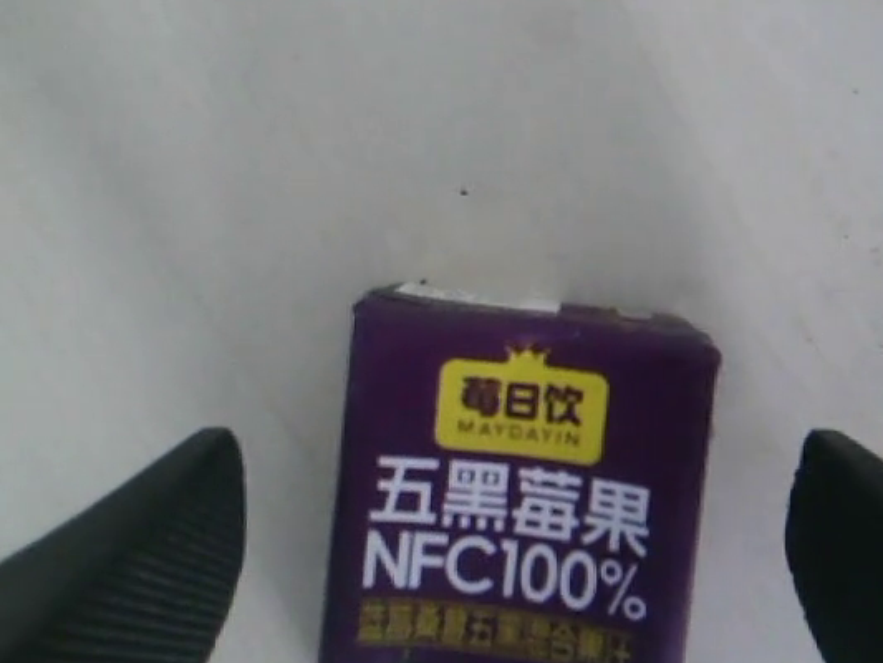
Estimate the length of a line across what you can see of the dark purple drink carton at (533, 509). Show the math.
True span ≈ 4.8 cm
Edges: (338, 489), (696, 526)
Span in pixels = √((696 - 338)² + (526 - 489)²) = 360 px
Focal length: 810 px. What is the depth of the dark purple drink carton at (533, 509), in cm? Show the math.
Depth = focal length × true span / span in pixels = 810 × 4.8 / 360 = 10.8 cm
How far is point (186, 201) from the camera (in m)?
0.144
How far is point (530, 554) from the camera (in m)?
0.108
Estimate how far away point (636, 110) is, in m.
0.139
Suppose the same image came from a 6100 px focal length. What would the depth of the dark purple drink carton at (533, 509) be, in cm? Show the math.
Depth = focal length × true span / span in pixels = 6100 × 4.8 / 360 = 81.3 cm
